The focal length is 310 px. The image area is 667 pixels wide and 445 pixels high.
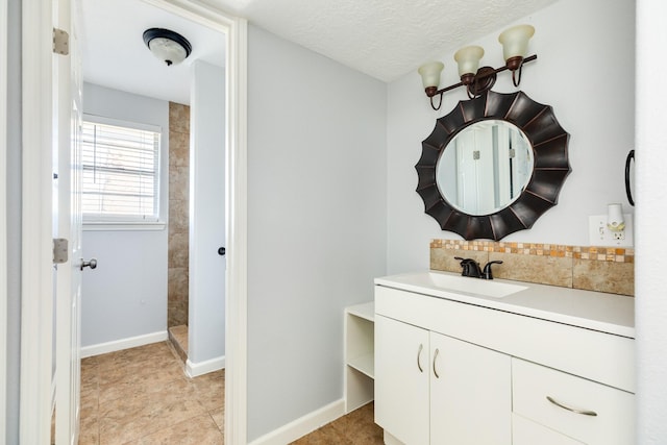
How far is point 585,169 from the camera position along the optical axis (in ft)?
4.55

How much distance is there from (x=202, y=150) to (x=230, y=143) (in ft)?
3.30

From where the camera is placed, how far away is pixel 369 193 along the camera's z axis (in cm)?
215

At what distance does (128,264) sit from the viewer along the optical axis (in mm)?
2877

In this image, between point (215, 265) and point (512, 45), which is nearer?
point (512, 45)

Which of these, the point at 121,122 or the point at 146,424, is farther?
the point at 121,122

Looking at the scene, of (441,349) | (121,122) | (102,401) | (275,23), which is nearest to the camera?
(441,349)

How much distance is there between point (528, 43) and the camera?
154 cm

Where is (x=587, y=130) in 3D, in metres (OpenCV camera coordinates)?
(1.12, -0.41, 1.38)

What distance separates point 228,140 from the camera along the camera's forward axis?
1565 millimetres

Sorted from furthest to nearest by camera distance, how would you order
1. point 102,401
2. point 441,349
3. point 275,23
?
point 102,401 > point 275,23 > point 441,349

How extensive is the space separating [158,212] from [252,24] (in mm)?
2130

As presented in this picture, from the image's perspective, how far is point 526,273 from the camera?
155 cm

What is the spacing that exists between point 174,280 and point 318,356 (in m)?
1.96

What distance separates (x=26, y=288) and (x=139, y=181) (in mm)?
2300

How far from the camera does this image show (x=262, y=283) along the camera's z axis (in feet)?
5.43

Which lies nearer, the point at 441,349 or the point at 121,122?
the point at 441,349

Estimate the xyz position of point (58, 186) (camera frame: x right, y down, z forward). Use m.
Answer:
(-0.99, -0.13, 1.13)

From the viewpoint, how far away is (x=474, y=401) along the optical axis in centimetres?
122

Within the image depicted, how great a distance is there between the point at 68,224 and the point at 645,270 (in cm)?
178

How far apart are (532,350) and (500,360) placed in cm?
12

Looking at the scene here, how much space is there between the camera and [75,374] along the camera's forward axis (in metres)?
1.46

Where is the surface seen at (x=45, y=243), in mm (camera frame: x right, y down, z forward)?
(-882, 64, 958)
